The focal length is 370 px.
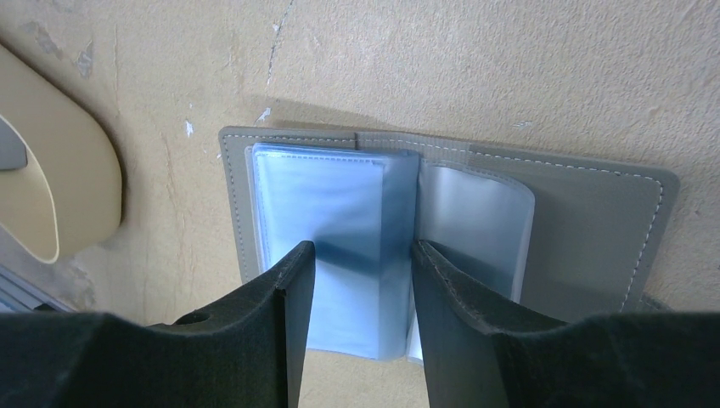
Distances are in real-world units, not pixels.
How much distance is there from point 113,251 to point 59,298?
16.8 centimetres

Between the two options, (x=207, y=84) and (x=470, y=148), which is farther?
(x=207, y=84)

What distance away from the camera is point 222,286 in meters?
0.23

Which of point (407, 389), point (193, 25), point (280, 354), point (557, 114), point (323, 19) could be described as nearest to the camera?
point (280, 354)

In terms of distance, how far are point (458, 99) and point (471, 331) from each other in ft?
0.28

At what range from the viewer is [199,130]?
188 mm

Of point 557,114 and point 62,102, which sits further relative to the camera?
point 62,102

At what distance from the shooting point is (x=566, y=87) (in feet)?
0.36

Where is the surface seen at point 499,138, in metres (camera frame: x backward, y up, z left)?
(-0.123, 0.024, -0.044)

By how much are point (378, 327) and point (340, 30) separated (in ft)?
0.38

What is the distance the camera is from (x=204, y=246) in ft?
0.73

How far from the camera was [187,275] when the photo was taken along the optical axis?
0.804ft

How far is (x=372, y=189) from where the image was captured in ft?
0.42

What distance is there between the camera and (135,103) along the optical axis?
0.669ft

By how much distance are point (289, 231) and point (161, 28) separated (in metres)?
0.12

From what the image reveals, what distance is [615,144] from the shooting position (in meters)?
0.11

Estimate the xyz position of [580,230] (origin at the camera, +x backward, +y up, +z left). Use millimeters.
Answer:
(-120, -7, -70)

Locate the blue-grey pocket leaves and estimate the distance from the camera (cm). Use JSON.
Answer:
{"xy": [340, 195], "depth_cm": 13.2}
